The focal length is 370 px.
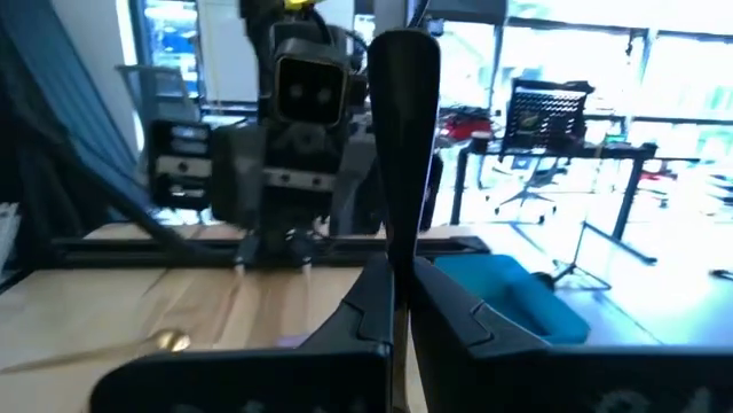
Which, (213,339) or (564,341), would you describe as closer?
(564,341)

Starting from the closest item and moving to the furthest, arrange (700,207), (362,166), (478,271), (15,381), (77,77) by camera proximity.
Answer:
(362,166) → (15,381) → (478,271) → (77,77) → (700,207)

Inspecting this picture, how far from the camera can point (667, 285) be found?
7.728 ft

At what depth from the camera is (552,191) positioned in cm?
343.1

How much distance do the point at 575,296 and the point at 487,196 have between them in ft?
5.08

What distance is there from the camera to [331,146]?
0.816ft

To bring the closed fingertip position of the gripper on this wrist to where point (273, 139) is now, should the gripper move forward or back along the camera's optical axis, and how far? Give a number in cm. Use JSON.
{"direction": "forward", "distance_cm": 13.4}

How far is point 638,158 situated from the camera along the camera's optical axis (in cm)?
249.8

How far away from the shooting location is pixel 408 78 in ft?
0.28

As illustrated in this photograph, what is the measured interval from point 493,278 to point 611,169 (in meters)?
3.43

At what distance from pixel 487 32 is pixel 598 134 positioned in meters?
1.46

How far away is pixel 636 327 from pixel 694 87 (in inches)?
120.82

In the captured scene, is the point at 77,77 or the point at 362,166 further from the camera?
the point at 77,77

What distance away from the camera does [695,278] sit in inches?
97.12

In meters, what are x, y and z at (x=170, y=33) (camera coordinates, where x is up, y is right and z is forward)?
(1.422, -1.684, 3.032)

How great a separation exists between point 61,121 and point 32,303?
249.5 cm

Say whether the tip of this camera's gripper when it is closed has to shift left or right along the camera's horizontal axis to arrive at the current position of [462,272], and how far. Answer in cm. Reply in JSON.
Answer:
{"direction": "right", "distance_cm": 11.9}

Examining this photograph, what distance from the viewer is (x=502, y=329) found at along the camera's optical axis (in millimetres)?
64

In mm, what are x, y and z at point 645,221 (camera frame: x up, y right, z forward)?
(-143, 2484, 3363)

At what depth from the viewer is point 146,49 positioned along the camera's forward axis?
3067 millimetres

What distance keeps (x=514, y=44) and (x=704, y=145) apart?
236.4 cm

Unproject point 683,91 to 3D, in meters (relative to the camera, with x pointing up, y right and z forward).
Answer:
(1.140, 3.064, 3.638)

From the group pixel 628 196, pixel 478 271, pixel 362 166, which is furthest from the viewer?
pixel 628 196

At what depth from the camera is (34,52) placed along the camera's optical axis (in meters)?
2.29

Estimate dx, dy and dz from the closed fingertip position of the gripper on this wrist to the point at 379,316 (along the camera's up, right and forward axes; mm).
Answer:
(-2, -9, -41)

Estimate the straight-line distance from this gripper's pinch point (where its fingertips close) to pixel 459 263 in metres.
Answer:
0.45

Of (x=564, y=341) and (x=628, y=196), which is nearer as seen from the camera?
(x=564, y=341)
